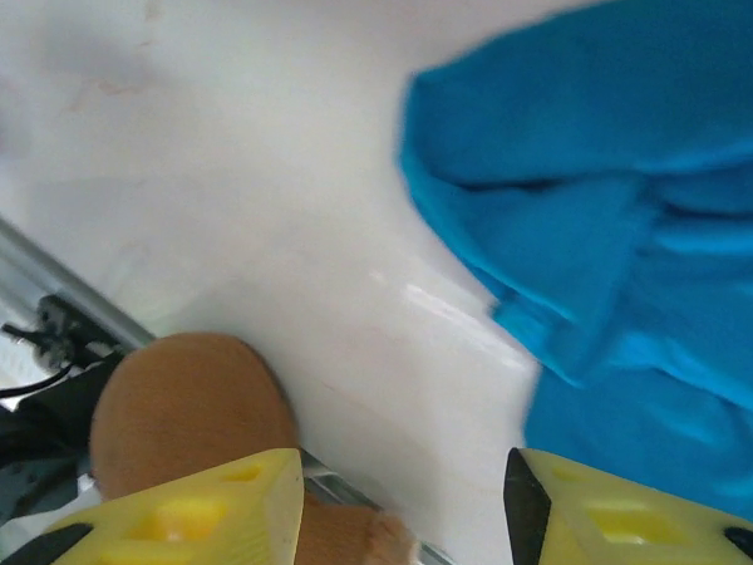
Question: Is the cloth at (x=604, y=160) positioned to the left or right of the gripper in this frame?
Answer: Right

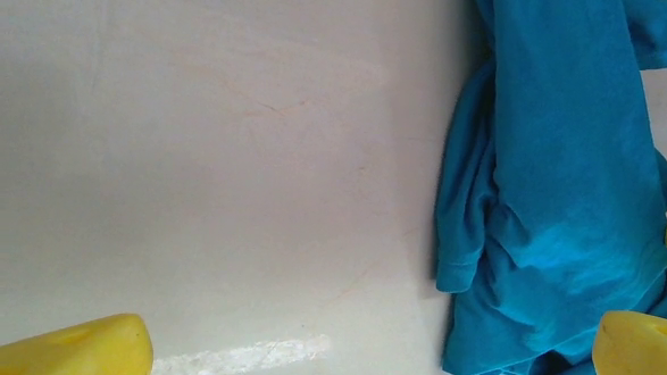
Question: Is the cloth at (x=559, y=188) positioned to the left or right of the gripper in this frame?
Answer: Right

